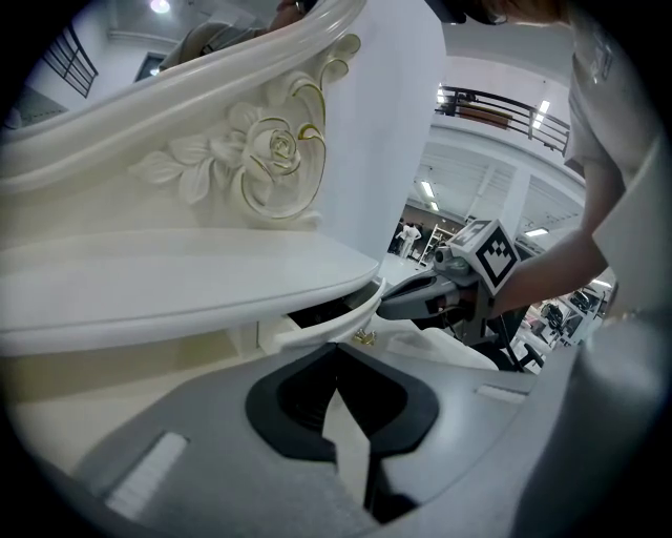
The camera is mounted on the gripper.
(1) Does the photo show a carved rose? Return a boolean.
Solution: True
